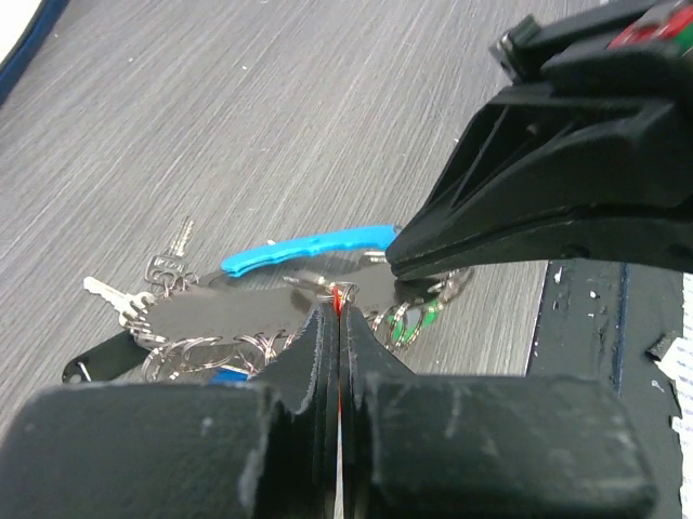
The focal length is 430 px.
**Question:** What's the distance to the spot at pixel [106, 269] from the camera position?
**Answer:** 0.262 meters

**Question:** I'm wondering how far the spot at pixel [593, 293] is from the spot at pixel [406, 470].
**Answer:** 0.333 meters

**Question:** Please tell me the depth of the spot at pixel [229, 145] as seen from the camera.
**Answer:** 0.320 meters

